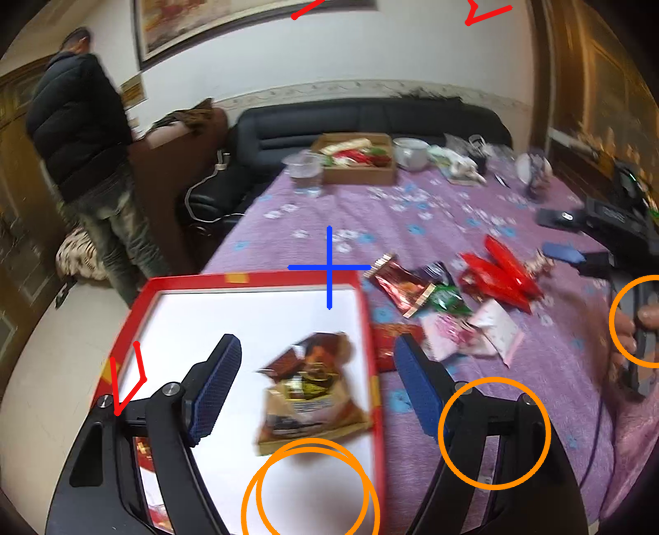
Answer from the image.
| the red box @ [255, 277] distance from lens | 27 cm |
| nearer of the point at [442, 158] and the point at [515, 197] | the point at [515, 197] |
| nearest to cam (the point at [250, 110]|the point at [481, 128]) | the point at [481, 128] |
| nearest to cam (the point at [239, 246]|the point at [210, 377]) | the point at [210, 377] |
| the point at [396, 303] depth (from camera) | 26 cm |
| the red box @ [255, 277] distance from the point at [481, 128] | 168 cm |
